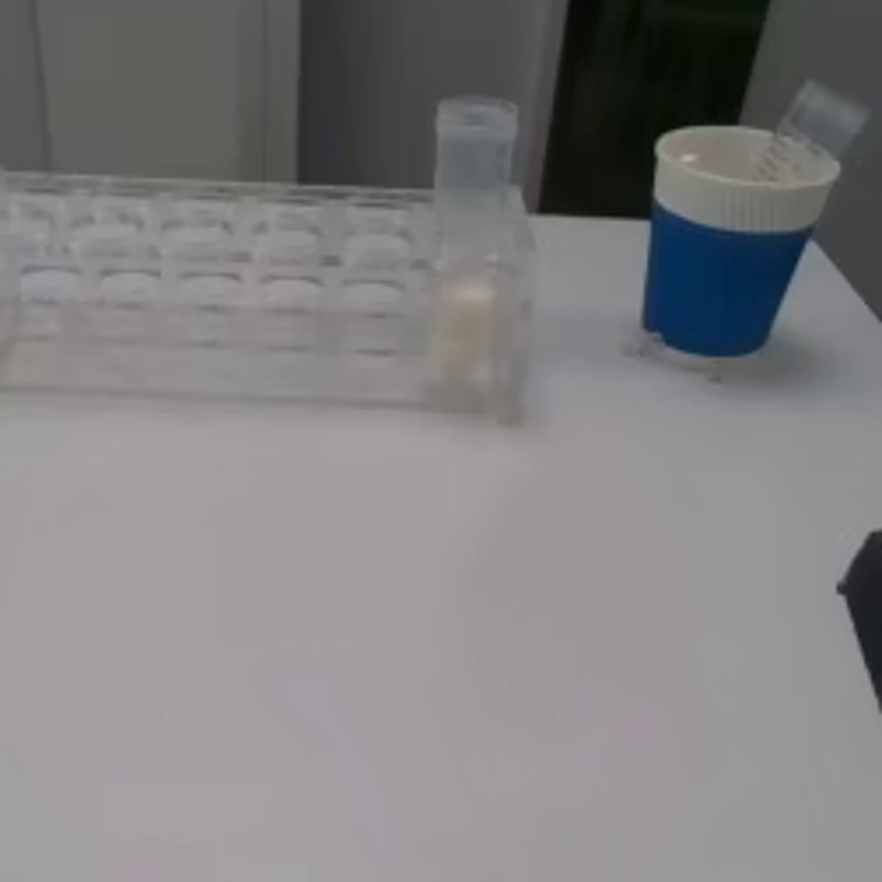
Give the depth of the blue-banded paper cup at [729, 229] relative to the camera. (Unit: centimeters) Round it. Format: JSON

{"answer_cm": 48}

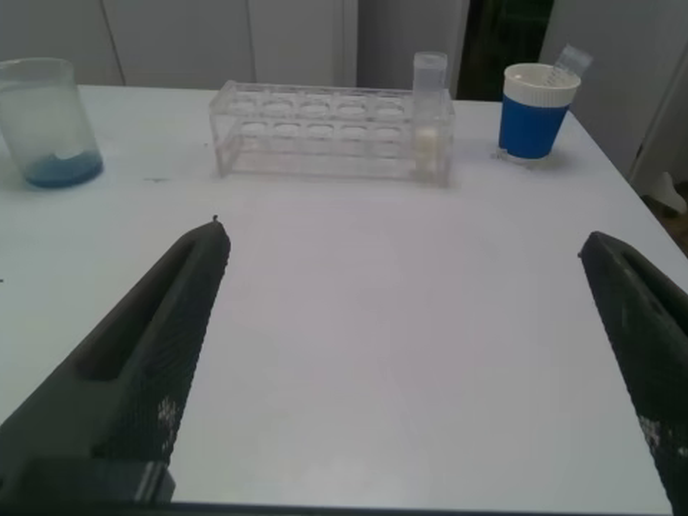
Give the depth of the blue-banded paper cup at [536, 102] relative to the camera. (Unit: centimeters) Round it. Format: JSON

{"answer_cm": 47}

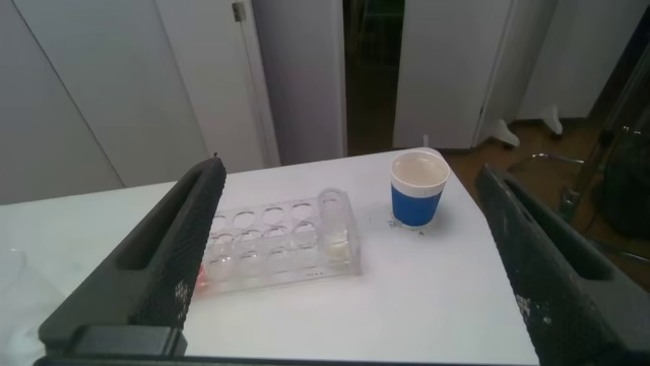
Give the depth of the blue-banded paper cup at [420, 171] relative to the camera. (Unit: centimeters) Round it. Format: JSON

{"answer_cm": 44}

